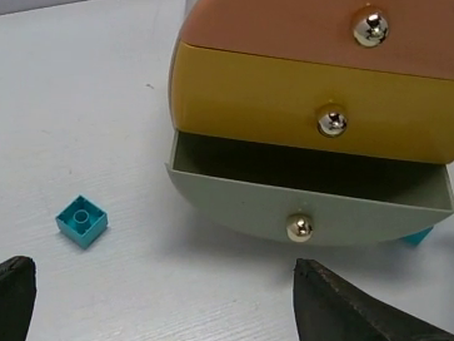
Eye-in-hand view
(1) How wide is the small teal brick @ (81, 222) where the fingers would close on it? Round it.
Solution: 4 centimeters, roughly.
(2) The small shiny knob @ (370, 30) is how far from the camera? Round it.
Solution: Somewhere near 28 centimeters.
